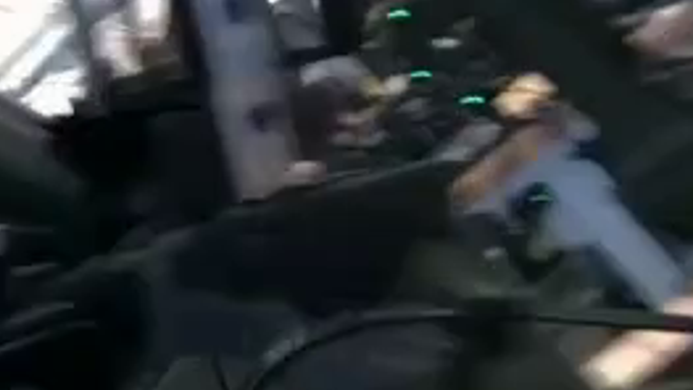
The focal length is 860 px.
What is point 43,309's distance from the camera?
15.9 cm

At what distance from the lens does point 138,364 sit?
152 mm

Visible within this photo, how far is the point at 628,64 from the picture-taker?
0.514 m

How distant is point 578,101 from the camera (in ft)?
1.700

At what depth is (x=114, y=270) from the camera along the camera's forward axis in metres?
0.157

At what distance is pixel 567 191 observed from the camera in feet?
9.069

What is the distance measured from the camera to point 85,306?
0.515 ft
